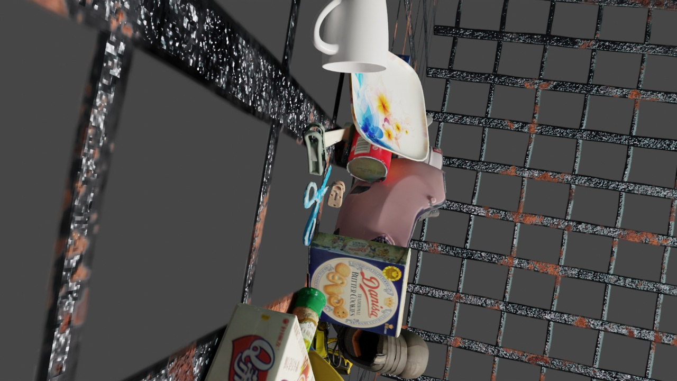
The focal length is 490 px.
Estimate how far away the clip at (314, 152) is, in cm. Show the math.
Edges: (313, 122), (315, 175)
True size across the line of sight ≈ 6.6 cm
Size in the image = √((315 − 313)² + (175 − 122)²) = 53 px
Depth = focal length × true size ÷ size in the image = 490 × 6.6 ÷ 53 = 61.0 cm
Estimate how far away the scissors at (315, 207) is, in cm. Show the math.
Edges: (329, 164), (304, 244)
True size across the line of sight ≈ 11.9 cm
Size in the image = √((329 − 304)² + (244 − 164)²) = 84 px
Depth = focal length × true size ÷ size in the image = 490 × 11.9 ÷ 84 = 69.4 cm
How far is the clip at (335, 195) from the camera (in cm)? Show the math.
Edges: (339, 180), (332, 207)
True size across the line of sight ≈ 4.4 cm
Size in the image = √((339 − 332)² + (207 − 180)²) = 28 px
Depth = focal length × true size ÷ size in the image = 490 × 4.4 ÷ 28 = 77.0 cm
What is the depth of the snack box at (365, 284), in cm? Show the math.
Edges: (308, 274), (406, 291)
True size across the line of sight ≈ 14.8 cm
Size in the image = √((406 − 308)² + (291 − 274)²) = 99 px
Depth = focal length × true size ÷ size in the image = 490 × 14.8 ÷ 99 = 73.3 cm
